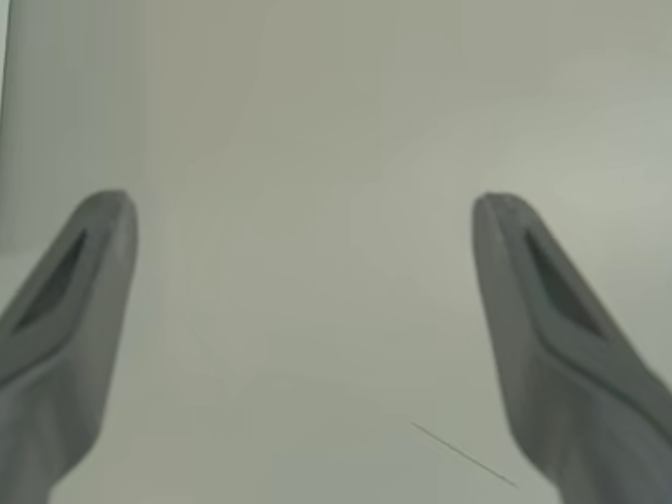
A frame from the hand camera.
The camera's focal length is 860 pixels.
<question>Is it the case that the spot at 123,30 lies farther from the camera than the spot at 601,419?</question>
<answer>Yes.</answer>
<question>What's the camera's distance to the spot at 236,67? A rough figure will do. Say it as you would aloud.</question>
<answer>Fifty-four centimetres.</answer>
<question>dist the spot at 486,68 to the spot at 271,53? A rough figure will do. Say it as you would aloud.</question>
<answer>Fourteen centimetres.</answer>
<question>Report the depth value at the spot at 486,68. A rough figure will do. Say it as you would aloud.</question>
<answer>Fifty-four centimetres.</answer>
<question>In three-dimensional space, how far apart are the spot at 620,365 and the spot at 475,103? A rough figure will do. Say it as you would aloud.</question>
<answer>Forty-six centimetres.</answer>
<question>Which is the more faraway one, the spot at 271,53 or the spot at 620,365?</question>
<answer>The spot at 271,53.</answer>
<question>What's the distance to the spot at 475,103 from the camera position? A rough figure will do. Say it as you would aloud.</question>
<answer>Fifty-three centimetres.</answer>
